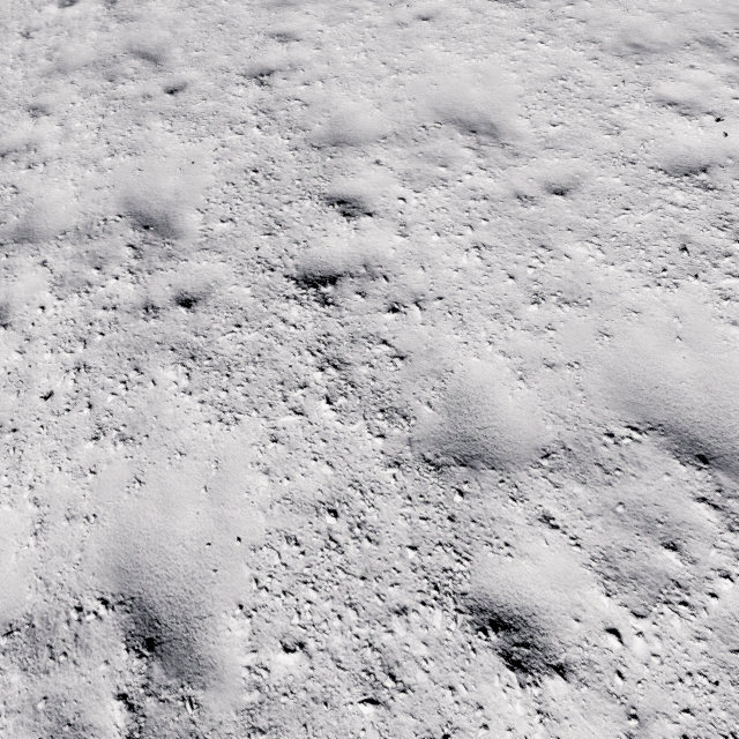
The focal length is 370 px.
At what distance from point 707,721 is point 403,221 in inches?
172

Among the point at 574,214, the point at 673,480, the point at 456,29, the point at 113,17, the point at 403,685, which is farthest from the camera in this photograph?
the point at 113,17

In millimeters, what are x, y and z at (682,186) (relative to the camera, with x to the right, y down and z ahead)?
(3284, -1917, 3871)

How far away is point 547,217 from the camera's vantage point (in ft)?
12.6

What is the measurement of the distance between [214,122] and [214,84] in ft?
3.27

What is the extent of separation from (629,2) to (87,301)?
27.2 feet

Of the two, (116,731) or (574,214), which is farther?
(574,214)

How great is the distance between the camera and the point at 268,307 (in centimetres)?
369

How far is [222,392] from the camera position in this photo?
332 cm

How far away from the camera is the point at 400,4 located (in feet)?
20.0

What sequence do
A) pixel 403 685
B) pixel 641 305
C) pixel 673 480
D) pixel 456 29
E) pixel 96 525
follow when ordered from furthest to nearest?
pixel 456 29
pixel 641 305
pixel 96 525
pixel 673 480
pixel 403 685

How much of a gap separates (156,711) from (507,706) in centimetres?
219

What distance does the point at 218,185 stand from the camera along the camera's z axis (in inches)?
181

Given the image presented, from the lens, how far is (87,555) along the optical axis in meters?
2.81

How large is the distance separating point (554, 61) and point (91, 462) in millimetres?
7126

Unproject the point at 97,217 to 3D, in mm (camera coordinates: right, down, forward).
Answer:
(-3363, -1878, 4570)

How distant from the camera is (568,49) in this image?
5031 mm

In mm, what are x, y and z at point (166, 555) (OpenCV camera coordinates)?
(-1507, 1387, 2748)

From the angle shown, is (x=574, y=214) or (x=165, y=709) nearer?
(x=165, y=709)

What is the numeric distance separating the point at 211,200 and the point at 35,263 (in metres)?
2.19

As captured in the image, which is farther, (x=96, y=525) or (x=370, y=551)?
(x=96, y=525)

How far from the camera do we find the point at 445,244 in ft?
12.5

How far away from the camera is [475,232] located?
3852 mm
